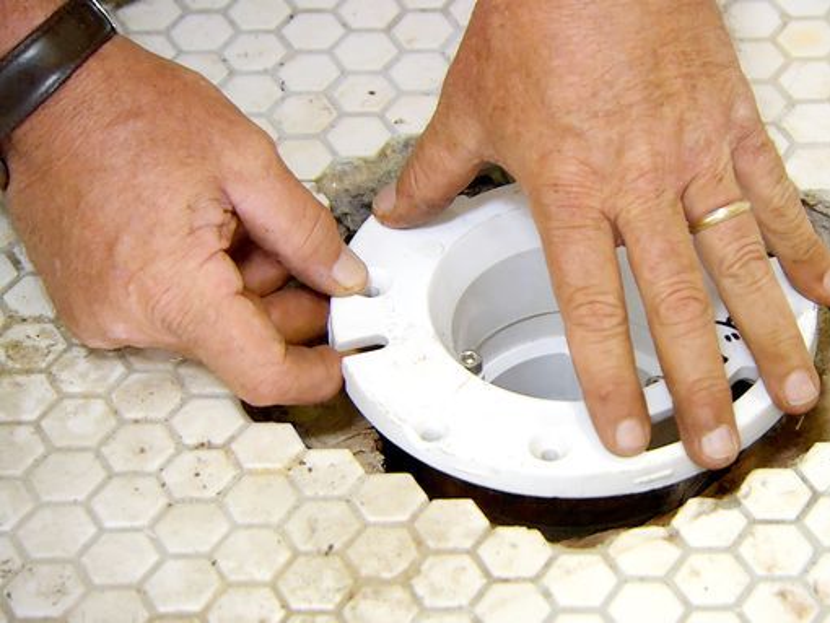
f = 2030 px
How long is the hexagonal tile located at (56, 531) in actual size?
around 27 mm

Tell me how far into the scene the hexagonal tile located at (56, 531) sits, measured from the camera.
around 680 mm

